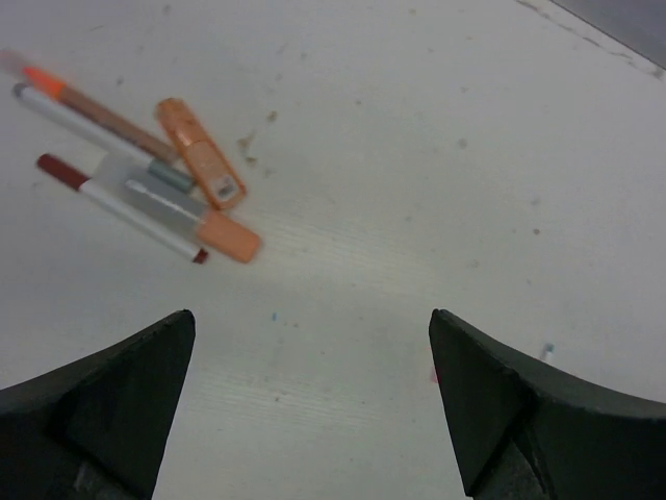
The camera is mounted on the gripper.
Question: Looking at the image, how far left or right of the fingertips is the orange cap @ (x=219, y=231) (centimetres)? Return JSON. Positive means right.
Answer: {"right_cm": -7.5}

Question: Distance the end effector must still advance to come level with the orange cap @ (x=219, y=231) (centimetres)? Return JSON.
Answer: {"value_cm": 11.9}

